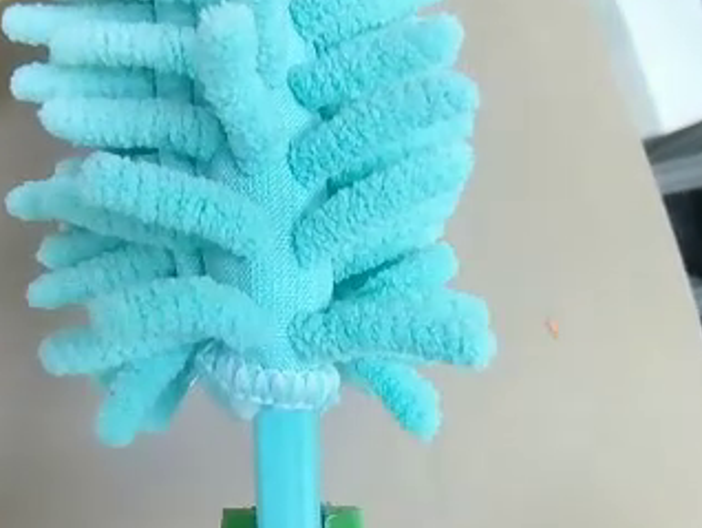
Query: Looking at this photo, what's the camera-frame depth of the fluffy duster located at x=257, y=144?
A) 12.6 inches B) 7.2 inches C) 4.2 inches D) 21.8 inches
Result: C
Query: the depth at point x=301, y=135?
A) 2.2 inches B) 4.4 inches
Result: B
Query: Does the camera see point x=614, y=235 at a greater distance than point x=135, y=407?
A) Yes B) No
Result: A
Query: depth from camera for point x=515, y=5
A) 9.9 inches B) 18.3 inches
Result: B
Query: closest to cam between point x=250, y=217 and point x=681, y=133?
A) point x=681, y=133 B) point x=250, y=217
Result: B
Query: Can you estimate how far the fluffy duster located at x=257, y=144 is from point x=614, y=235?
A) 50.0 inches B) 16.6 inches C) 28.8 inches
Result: B
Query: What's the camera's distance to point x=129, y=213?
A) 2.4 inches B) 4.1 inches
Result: B
